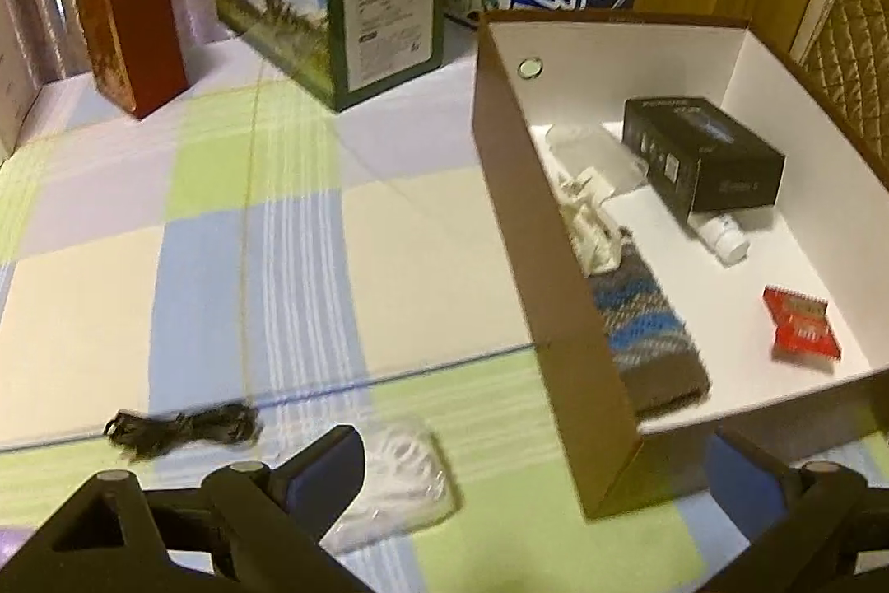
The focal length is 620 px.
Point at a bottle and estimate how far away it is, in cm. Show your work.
Pixel: (725, 239)
Edges: (707, 218), (743, 260)
Size in the image = √((743 - 707)² + (260 - 218)²) = 55 px
Real size ≈ 4.2 cm
Distance = focal length × real size / size in the image = 620 × 4.2 / 55 = 47.3 cm
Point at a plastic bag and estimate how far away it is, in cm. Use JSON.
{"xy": [400, 488], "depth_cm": 29.7}
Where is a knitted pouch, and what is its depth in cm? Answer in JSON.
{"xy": [647, 340], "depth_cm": 36.3}
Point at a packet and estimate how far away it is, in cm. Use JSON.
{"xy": [801, 325], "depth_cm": 37.9}
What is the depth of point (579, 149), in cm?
50.7
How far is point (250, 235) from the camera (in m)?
0.415
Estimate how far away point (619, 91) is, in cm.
51.0
